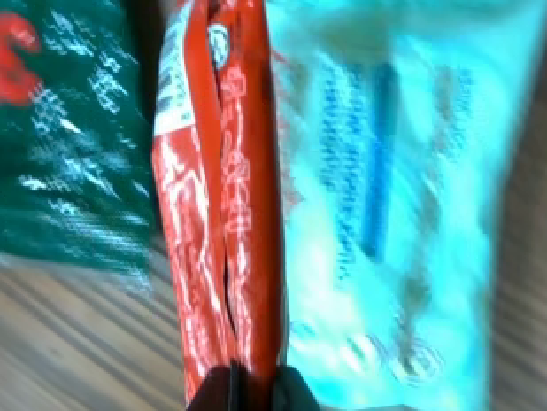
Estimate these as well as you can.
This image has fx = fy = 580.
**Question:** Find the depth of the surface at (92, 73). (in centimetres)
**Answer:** 18.2 centimetres.

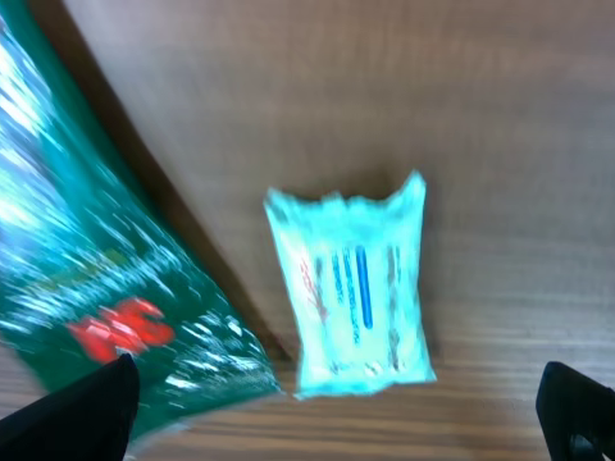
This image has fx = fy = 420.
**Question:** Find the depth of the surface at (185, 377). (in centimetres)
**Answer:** 25.2 centimetres.

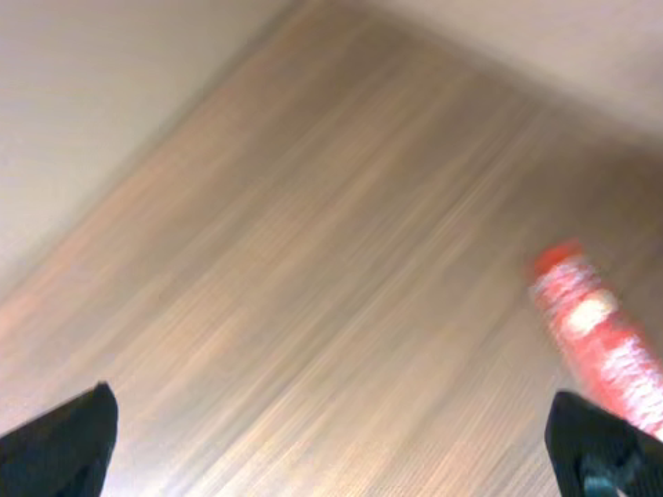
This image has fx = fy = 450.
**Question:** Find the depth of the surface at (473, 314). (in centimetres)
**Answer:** 31.5 centimetres.

